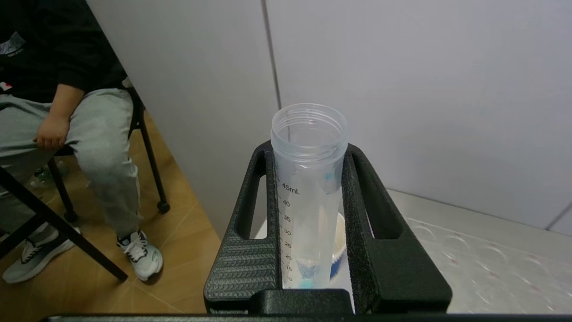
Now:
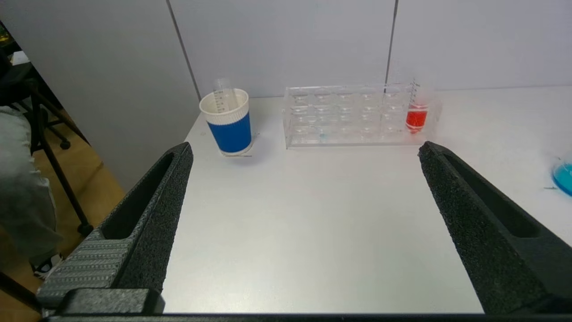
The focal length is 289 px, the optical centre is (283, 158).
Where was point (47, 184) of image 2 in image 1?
[135, 173]
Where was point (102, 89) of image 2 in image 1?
[190, 120]
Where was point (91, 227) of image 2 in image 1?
[168, 205]
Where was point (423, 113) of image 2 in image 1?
out of view
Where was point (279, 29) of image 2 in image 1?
[411, 124]
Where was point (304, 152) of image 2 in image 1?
hidden
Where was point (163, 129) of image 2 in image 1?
[243, 170]
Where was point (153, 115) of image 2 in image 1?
[235, 156]
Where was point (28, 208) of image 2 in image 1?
[117, 195]
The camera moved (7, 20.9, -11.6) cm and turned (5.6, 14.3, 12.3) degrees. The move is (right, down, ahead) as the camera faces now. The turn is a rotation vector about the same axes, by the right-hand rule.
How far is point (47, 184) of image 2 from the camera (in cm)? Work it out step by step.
Same point in image 1: (135, 173)
Lens distortion: small
Without the rotation = (135, 173) rotated by (-5.6, -14.3, -12.3) degrees = (37, 254)
Parallax in y = 254 - 184 = 70 px
Pixels from centre = 254 - 158 = 96 px
Depth = (focal length · move down - pixels from centre · move ahead) / parallax = (289 · 20.9 - 96 · (-11.6)) / 70 = (6040.1 - (-1113.6)) / 70 = 7153.7 / 70 = 102.2 cm
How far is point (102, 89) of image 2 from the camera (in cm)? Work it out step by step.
Same point in image 1: (190, 120)
Lens distortion: small
Without the rotation = (190, 120) rotated by (-5.6, -14.3, -12.3) degrees = (99, 177)
Parallax in y = 177 - 89 = 88 px
Pixels from centre = 177 - 158 = 19 px
Depth = (focal length · move down - pixels from centre · move ahead) / parallax = (289 · 20.9 - 19 · (-11.6)) / 88 = (6040.1 - (-220.4)) / 88 = 6260.5 / 88 = 71.1 cm
